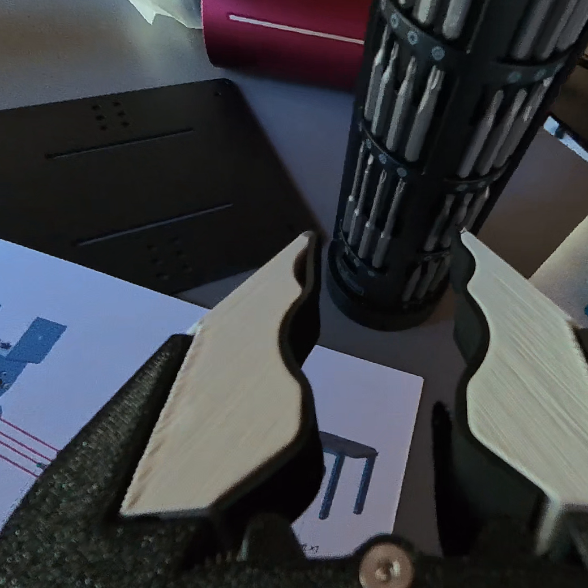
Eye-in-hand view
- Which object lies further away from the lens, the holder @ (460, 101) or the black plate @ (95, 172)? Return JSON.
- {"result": "black plate"}
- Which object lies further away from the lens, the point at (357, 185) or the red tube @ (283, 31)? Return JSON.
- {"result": "red tube @ (283, 31)"}
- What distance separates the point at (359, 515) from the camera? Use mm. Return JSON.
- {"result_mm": 162}
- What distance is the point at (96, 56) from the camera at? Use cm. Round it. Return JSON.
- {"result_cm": 28}
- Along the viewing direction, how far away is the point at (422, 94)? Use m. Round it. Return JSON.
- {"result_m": 0.11}
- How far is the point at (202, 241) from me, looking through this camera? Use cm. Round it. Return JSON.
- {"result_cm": 22}
